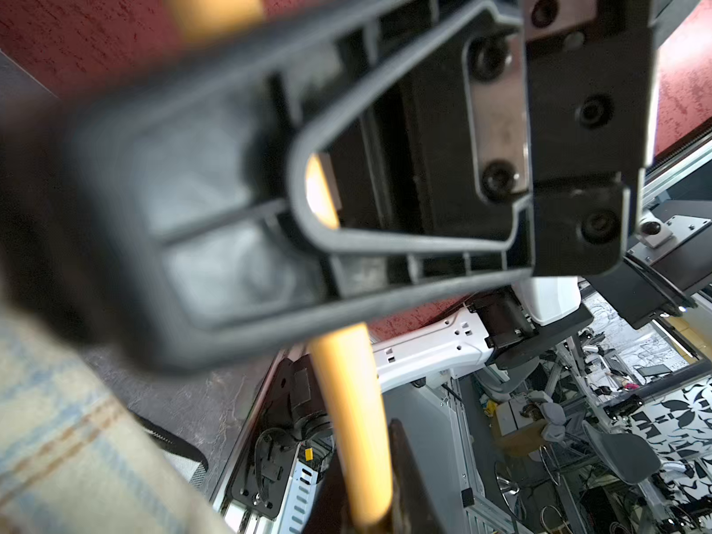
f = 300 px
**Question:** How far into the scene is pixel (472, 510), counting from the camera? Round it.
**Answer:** 63 cm

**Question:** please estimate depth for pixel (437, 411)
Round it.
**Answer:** 76 cm

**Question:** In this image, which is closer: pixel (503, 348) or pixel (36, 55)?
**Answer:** pixel (503, 348)

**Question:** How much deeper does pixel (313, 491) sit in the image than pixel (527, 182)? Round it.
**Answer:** 36 cm

